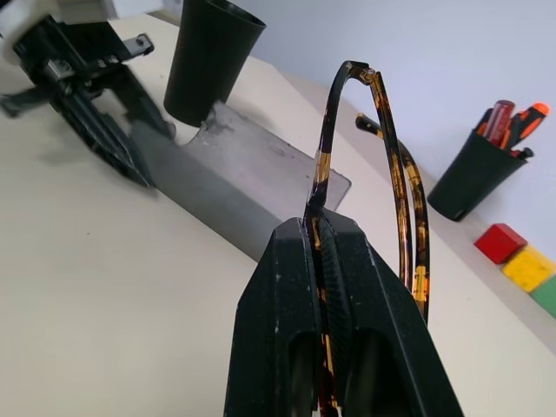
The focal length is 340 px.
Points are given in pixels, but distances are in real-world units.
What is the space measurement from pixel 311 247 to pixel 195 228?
0.161 metres

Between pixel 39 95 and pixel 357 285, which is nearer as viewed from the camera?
pixel 357 285

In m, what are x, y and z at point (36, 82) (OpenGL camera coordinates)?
(-0.139, 0.073, -0.198)

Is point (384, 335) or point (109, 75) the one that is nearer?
point (384, 335)

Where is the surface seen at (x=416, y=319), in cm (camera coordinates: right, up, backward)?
(2.5, -2.0, -6.1)

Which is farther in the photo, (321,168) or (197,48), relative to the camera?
(197,48)

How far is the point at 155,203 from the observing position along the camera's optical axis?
23.1cm

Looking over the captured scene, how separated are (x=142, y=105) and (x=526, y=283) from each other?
491 millimetres

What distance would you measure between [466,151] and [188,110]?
39.2 cm

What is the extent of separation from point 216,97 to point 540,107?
424 mm

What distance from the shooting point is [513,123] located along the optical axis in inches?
18.33

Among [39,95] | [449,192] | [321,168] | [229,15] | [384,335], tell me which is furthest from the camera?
[449,192]

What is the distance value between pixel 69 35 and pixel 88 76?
0.088ft

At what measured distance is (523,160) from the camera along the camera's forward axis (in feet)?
1.531

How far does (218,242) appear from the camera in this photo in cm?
23.2

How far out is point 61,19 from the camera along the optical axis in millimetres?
175

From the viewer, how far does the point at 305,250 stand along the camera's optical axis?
73mm

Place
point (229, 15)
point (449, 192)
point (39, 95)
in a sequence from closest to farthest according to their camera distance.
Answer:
point (39, 95), point (229, 15), point (449, 192)

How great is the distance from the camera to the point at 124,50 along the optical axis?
0.216m

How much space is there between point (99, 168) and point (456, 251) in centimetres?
41.3

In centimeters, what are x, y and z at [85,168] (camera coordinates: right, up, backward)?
(-12.8, 2.7, -23.0)

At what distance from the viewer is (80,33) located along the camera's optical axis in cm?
19.2

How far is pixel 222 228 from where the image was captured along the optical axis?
0.236m
